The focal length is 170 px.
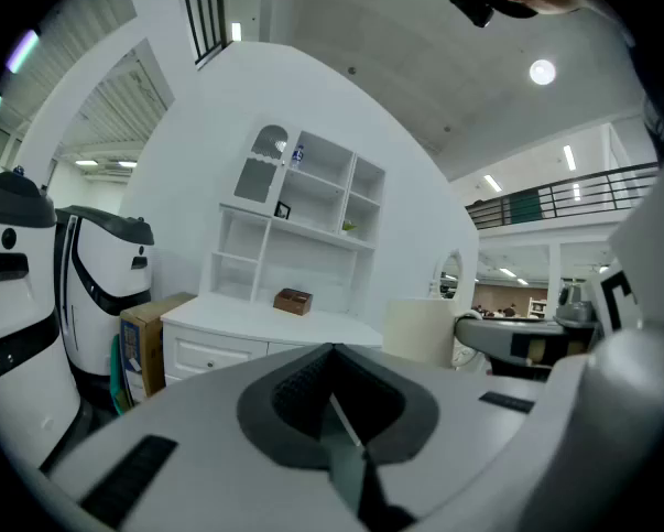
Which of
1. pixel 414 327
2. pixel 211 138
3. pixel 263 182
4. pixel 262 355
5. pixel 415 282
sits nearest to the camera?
pixel 414 327

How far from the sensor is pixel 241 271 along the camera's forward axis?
1047 mm

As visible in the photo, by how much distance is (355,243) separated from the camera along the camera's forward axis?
1.096 m

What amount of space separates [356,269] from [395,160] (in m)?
1.207

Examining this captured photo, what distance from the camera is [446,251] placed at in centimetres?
175.0

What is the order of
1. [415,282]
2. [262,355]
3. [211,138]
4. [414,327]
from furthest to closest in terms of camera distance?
1. [415,282]
2. [211,138]
3. [262,355]
4. [414,327]

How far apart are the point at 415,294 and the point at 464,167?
4856mm

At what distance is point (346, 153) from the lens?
1.057 metres

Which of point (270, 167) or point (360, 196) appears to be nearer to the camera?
point (270, 167)

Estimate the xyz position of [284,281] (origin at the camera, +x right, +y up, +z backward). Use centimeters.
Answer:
(-34.1, -11.2, -116.9)

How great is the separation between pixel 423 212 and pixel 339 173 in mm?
1003

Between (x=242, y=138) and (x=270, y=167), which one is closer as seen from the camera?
(x=270, y=167)

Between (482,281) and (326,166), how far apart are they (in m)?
4.538

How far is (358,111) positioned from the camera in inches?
52.33

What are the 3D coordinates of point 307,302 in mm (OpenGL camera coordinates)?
(-149, -225, -1005)

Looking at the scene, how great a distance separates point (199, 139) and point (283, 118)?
71.0cm

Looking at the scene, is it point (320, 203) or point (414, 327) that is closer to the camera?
point (414, 327)

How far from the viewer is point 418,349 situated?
143 mm

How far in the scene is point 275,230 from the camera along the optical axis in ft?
3.718

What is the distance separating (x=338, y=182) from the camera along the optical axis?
1177 mm

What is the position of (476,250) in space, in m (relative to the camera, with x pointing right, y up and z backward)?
(2.181, 0.228, -2.062)

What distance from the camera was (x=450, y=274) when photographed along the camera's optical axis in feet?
5.914

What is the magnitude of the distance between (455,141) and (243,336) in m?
6.696
